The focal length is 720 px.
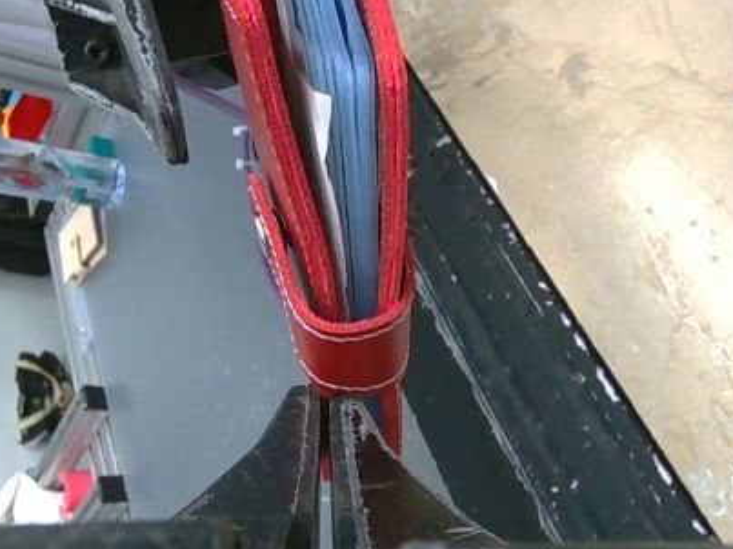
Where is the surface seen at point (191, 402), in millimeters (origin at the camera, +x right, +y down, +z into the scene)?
(-152, 112, 612)

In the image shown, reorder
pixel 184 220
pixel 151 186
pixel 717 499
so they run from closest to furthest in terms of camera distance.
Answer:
pixel 717 499 → pixel 184 220 → pixel 151 186

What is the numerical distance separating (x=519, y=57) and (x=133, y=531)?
15.03 inches

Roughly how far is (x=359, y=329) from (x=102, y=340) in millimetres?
730

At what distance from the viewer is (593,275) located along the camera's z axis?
1.104ft

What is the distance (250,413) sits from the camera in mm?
539

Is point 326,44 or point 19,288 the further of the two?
point 19,288

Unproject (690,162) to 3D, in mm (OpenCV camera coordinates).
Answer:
(135, -47, 307)

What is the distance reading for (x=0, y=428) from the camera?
2.463 metres

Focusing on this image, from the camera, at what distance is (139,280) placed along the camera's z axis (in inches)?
28.28

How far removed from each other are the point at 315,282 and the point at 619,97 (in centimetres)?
26.4

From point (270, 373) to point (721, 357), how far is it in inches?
12.49

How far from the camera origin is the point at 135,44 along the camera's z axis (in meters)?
0.147

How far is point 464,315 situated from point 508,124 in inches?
4.06

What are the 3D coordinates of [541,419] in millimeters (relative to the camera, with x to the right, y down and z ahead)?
(84, 70, 346)

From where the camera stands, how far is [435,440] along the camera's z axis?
15.39 inches

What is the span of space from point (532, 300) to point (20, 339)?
8.978ft

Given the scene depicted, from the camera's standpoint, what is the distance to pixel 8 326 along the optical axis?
8.829 feet

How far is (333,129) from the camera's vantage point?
0.345 feet

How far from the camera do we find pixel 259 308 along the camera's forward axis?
1.774 feet

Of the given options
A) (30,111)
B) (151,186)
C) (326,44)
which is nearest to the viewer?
(326,44)

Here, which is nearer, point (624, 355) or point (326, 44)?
point (326, 44)

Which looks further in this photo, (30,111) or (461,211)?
(30,111)
